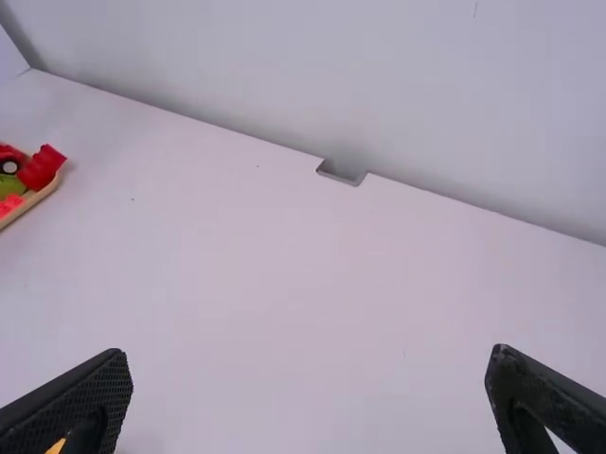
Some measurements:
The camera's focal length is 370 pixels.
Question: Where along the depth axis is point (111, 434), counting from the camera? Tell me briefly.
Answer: 8.6 cm, roughly.

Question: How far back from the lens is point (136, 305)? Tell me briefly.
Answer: Approximately 39.1 cm.

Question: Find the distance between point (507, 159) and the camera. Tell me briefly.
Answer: Looks like 39.7 cm.

